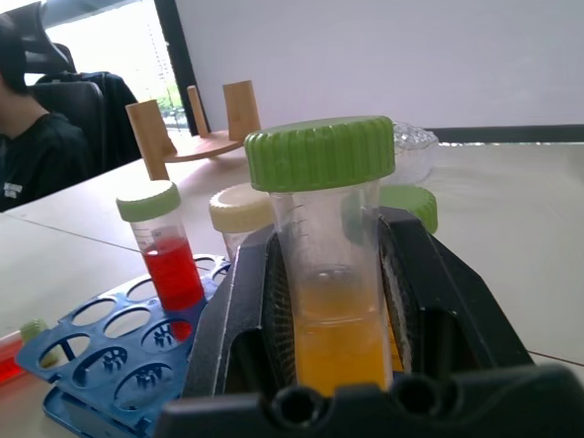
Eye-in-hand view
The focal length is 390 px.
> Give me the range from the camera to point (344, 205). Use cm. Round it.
8 cm
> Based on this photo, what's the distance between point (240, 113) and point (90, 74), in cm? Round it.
62 cm
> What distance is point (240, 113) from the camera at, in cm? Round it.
63 cm
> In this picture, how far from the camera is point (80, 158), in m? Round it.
0.95 m
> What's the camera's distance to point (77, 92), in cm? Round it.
99 cm
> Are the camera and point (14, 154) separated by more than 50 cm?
Yes
